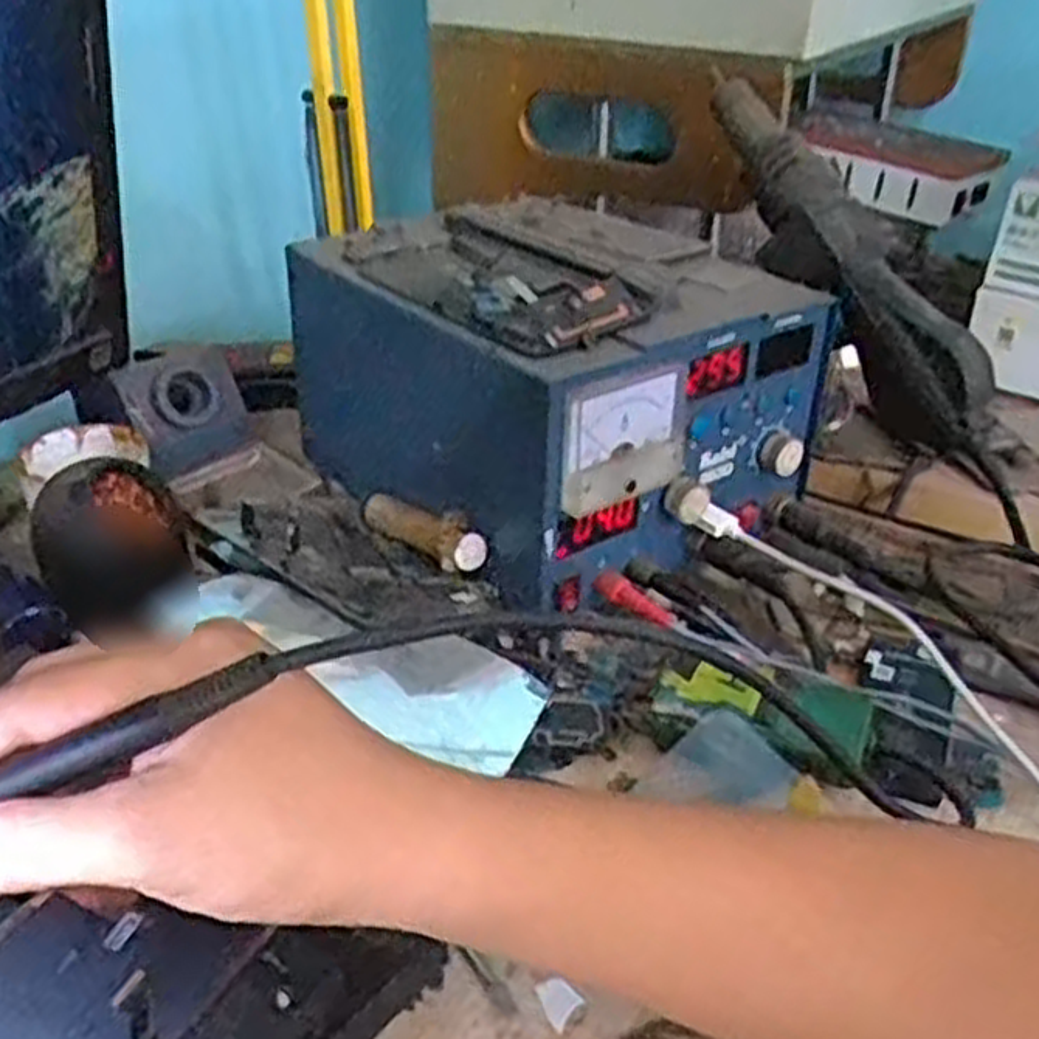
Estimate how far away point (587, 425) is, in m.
0.510
